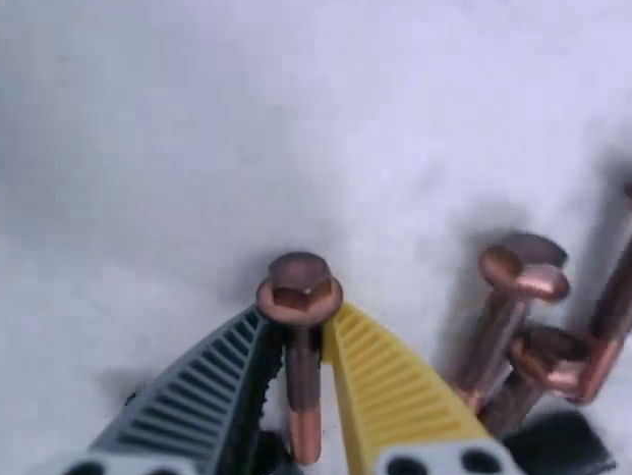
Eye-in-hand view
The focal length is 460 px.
**How far off is pixel (310, 366) from the copper bolt seen at (299, 295)? Give it in centimetres. Just the number.**
2.5

**Kindly provide the distance between pixel (171, 423) and pixel (292, 181). Give it in centimetres. Just the number.**
5.9

**If I'm looking through this camera, how far away is pixel (53, 408)? Give it in centimetres. Just the number.**
14.4

**How far is pixel (117, 286) located from pixel (161, 428)? Give it in centimetres. Just the number.**
5.3

